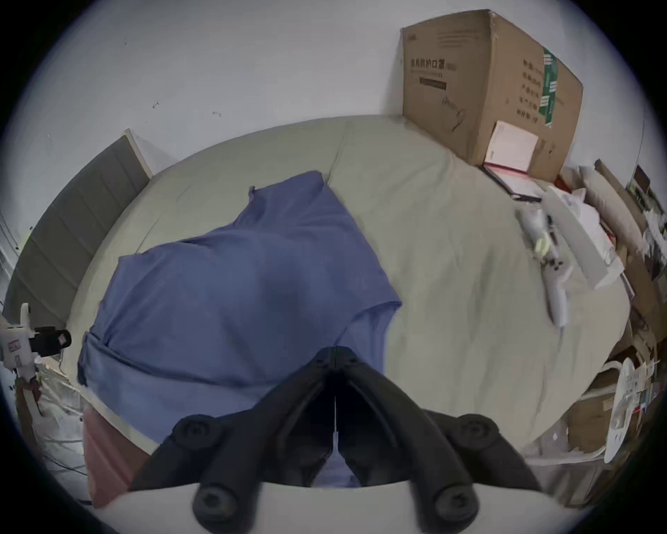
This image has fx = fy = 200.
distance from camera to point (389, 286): 234 mm.
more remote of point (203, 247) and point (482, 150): Point (482, 150).
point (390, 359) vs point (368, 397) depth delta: 125 mm.
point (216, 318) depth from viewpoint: 216 mm.
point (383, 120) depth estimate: 694 mm.
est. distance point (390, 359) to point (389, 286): 86 mm.
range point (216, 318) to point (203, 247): 140 mm.
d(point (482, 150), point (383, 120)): 468 mm.
